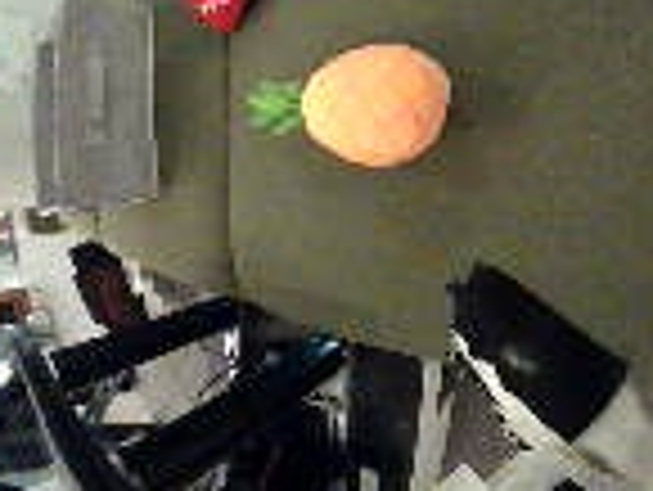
Is pixel x=299, y=222 farther from the camera than pixel x=141, y=29?
Answer: no
Does this frame include the orange pineapple-shaped toy?
Answer: yes
Guess how far the grey square container is from the lens. (in m)
Answer: 0.420 m
